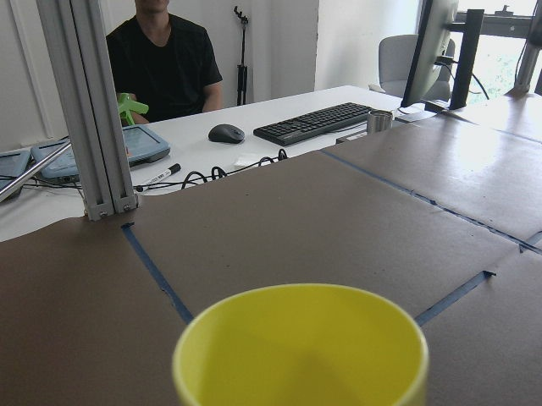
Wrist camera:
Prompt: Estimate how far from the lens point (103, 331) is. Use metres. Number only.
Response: 0.379

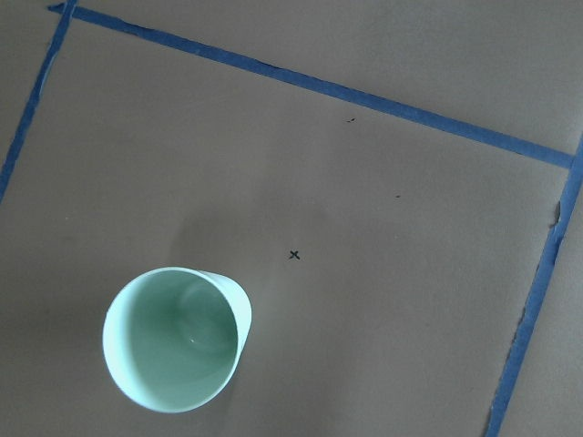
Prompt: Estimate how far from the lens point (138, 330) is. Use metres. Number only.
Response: 0.257

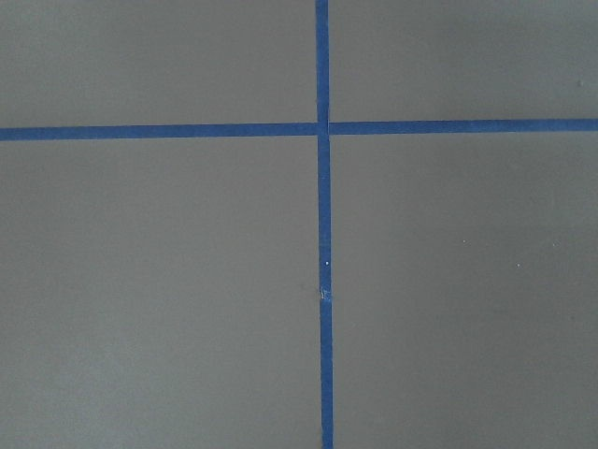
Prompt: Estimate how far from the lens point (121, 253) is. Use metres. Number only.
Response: 0.358

